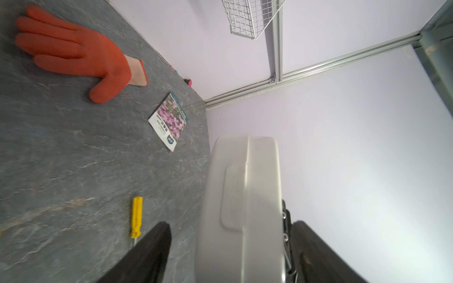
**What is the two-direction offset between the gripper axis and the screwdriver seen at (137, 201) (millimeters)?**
Move the gripper 178 mm to the left and 155 mm down.

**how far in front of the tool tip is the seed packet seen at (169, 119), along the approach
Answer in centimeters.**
That'd be 39.5 cm.

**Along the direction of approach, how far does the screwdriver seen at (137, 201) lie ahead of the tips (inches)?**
About 6.5 in along the axis.

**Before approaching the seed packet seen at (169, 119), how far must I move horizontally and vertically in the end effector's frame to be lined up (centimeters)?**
The alignment correction needed for the seed packet seen at (169, 119) in the tool frame is 18.0 cm to the left and 7.8 cm down.

